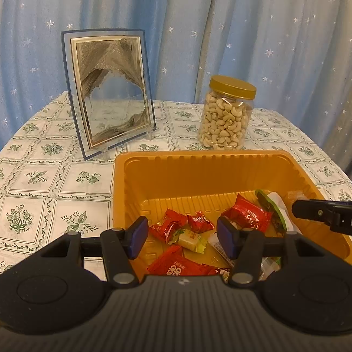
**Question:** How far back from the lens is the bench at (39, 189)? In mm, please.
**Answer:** 266 millimeters

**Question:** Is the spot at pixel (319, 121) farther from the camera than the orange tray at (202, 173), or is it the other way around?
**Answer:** the spot at pixel (319, 121)

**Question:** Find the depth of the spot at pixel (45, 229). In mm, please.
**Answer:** 221 millimeters

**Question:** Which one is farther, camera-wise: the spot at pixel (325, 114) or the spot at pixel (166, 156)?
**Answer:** the spot at pixel (325, 114)

